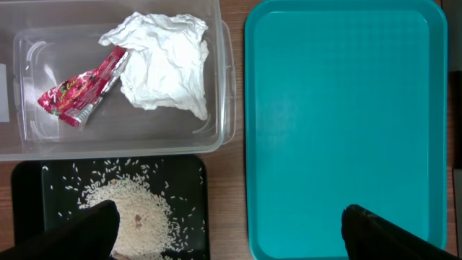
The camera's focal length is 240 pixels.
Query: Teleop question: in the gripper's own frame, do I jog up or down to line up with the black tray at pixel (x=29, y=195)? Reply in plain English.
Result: It's down in the gripper's frame.
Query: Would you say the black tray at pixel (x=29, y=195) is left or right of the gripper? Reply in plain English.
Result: Pretty sure it's left.
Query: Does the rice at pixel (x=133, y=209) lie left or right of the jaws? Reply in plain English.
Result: Left!
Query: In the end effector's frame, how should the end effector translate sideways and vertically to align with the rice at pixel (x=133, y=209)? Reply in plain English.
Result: It's 5.9 in left and 7.7 in down in the gripper's frame.
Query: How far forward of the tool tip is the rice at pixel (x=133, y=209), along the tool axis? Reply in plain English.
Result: 7.8 in in the pointing direction.
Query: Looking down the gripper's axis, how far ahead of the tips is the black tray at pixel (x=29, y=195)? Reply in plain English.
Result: That'd be 7.8 in.
